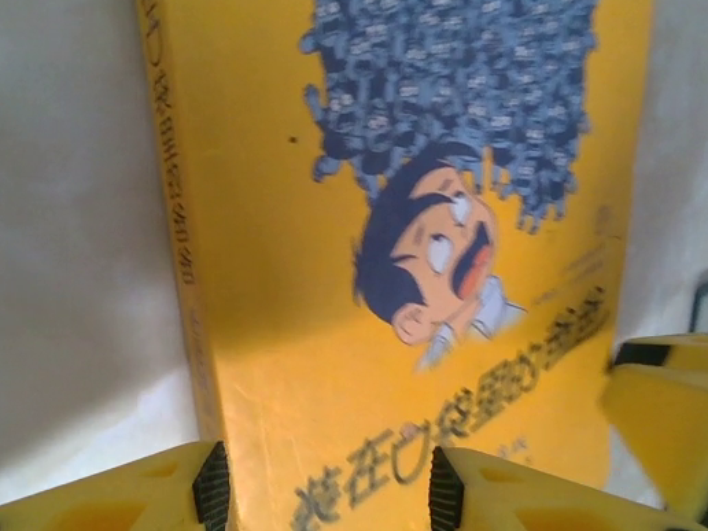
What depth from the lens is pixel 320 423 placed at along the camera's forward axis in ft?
0.376

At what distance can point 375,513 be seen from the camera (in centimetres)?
13.2

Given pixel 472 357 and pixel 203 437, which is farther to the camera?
pixel 472 357

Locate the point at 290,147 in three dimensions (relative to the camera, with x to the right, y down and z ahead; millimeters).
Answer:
(-12, -22, 99)

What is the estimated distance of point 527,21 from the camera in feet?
0.440

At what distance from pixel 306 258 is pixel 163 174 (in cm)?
3.1

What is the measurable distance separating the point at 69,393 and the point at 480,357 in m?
0.100

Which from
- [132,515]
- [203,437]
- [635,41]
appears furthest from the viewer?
[635,41]

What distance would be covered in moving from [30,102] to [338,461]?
9.3 centimetres

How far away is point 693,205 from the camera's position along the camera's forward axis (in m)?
0.248

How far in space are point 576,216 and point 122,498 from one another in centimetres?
14.2

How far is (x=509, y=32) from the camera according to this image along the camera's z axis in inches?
5.14

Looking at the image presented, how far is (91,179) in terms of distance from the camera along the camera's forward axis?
91 mm

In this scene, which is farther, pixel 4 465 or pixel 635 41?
pixel 635 41

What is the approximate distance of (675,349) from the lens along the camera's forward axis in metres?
0.183

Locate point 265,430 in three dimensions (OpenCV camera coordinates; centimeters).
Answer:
(-1.8, 3.3, 10.6)

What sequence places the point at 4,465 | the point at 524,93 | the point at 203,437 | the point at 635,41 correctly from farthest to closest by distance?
the point at 635,41 > the point at 524,93 > the point at 203,437 > the point at 4,465

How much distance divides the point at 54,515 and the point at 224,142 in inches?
2.39

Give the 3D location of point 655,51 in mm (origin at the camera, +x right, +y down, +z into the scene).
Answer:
(109, -78, 202)

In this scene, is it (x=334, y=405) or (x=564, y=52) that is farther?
(x=564, y=52)

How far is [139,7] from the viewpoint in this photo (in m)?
0.089

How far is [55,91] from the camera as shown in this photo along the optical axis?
0.280 ft
